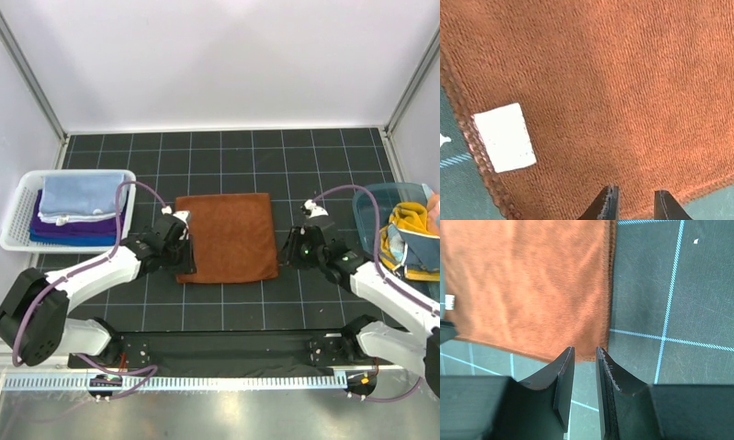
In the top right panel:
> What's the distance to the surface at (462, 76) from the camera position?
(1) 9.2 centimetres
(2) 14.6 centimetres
2
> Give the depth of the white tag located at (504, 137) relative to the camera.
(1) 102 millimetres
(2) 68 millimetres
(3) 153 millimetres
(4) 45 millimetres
3
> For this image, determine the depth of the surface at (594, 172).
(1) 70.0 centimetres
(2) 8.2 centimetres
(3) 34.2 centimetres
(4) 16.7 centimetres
4
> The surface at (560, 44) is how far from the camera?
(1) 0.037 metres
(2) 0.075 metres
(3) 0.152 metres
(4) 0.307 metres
3
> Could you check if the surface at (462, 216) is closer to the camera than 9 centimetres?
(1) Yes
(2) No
2
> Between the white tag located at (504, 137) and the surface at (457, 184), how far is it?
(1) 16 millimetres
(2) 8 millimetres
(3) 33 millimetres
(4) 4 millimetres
3
